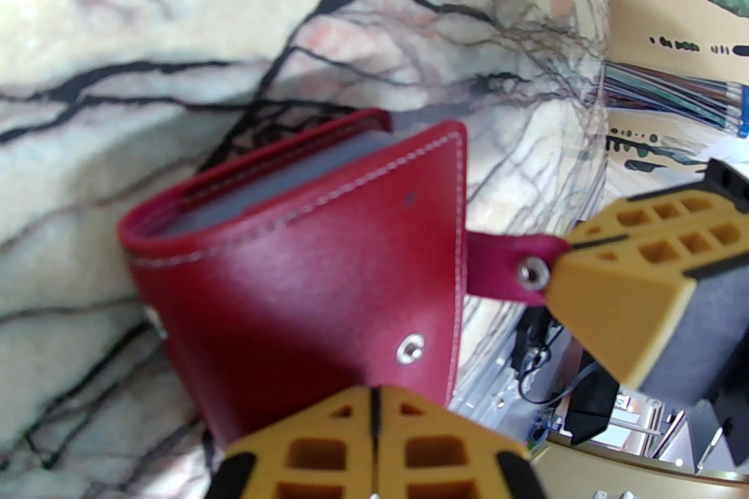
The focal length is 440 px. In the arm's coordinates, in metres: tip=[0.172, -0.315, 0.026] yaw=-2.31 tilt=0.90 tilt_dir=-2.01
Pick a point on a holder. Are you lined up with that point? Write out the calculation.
Holder: pixel (303, 272)
Where the gripper would land if lowered straight down: (288, 354)
Error right in the image ≈ -0.016 m, ignoring height (the point only appears right of the landing spot because of the viewpoint)
Error up in the image ≈ 0.037 m
Image right, in the arm's axes = (cos(yaw), sin(yaw)) = (cos(-2.31), sin(-2.31)) = (-0.674, -0.739)
Image up, in the arm's axes = (-sin(yaw), cos(yaw)) = (0.739, -0.674)
Move = error right × image right + error up × image up = -0.016 × (-0.674, -0.739) + 0.037 × (0.739, -0.674) = (0.038, -0.013) m
New position = tip + move = (0.172, -0.315) + (0.038, -0.013) = (0.210, -0.328) m
Length of the move = √(0.038² + (-0.013)²) = 0.040 m
Lined up (within 0.02 m)? 0.040 ≥ 0.02, so no
